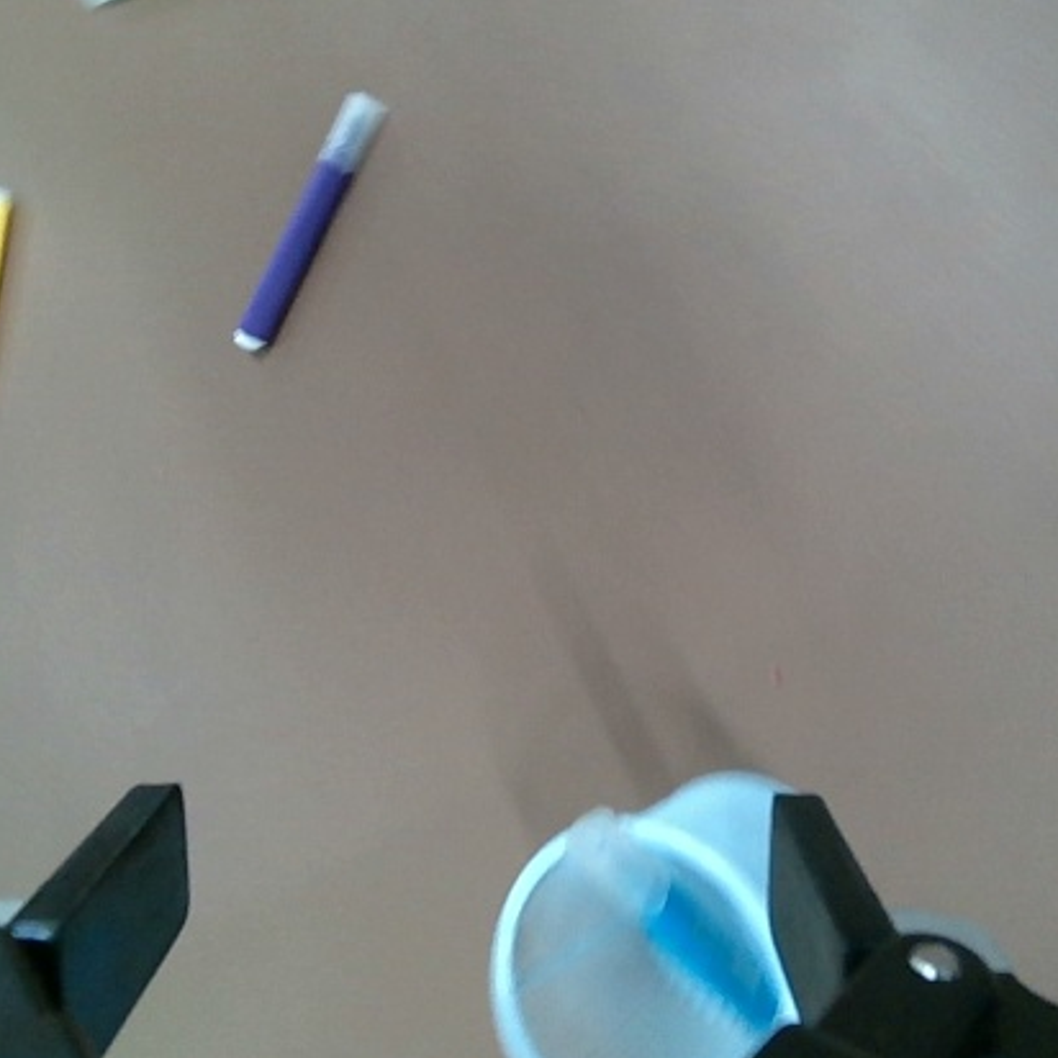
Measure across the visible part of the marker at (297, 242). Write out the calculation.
Actual size ~ 13.3 cm
Edges: (244, 350), (369, 99)
Size in the image = sqrt((369 - 244)**2 + (350 - 99)**2) = 280 px
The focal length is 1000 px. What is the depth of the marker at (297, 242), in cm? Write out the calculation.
Depth = focal length * actual size / size in the image = 1000 * 13.3 / 280 = 47.5 cm
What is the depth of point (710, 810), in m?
0.33
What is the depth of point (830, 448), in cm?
35.2
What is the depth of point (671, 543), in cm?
37.6
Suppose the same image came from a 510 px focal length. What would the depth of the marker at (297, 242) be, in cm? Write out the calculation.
Depth = focal length * actual size / size in the image = 510 * 13.3 / 280 = 24.2 cm
